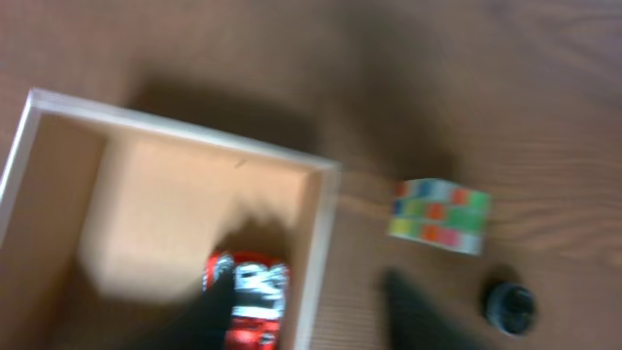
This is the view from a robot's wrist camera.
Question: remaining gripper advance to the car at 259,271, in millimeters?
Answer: 138 millimeters ahead.

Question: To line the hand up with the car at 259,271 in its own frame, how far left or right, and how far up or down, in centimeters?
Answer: Move 4.2 centimeters left and 11.7 centimeters down.

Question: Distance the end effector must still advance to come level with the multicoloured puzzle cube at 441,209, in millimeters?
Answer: 169 millimeters in the pointing direction.

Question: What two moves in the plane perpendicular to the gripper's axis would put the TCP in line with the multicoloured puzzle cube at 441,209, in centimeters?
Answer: Move 11.7 centimeters right and 7.3 centimeters down.

